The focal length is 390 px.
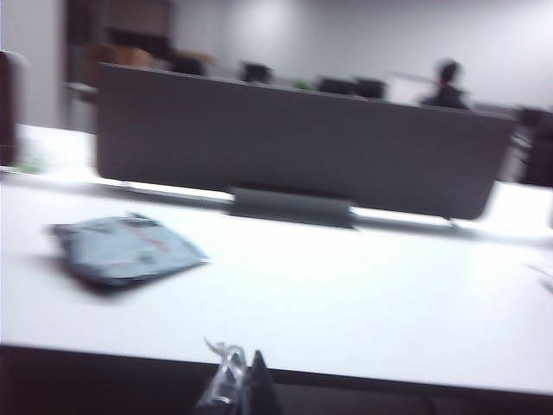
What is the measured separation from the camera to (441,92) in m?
3.343

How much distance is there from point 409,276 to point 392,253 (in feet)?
0.374

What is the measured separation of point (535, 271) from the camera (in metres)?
0.997

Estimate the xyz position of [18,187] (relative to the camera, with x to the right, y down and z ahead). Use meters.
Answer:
(-0.722, -0.058, 1.072)

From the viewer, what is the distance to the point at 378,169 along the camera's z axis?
3.735ft

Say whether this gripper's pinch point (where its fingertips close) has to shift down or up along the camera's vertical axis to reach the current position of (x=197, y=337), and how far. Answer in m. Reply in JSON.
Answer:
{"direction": "down", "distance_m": 0.154}

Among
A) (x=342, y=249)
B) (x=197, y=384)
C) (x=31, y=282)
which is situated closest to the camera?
(x=197, y=384)

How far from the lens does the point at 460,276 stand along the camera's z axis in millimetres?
913

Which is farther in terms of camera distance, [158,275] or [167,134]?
[167,134]

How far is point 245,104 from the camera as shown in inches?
42.45

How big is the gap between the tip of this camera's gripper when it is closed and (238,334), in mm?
534

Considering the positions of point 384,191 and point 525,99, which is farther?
point 525,99

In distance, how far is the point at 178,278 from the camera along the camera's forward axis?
2.399ft

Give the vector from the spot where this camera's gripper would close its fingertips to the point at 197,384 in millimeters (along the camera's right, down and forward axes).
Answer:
(-111, 208, 456)

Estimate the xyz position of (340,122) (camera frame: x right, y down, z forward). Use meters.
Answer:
(0.156, -0.240, 1.093)

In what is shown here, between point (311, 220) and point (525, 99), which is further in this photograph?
point (525, 99)

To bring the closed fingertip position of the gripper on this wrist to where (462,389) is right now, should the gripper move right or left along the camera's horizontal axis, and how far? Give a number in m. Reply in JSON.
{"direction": "right", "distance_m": 0.264}

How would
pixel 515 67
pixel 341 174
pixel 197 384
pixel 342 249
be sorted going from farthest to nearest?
pixel 515 67 → pixel 341 174 → pixel 342 249 → pixel 197 384

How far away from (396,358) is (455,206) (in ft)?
2.375

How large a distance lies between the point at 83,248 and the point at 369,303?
531mm

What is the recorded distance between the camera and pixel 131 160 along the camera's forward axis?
3.717 feet

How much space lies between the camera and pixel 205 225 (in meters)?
0.991

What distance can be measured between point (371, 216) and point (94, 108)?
2.841ft

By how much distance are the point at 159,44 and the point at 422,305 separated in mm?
5243

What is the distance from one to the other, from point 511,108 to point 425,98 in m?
1.926

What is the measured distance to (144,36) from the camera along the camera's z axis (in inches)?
199.67

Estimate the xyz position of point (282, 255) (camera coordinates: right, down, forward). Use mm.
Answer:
(-4, 106, 886)
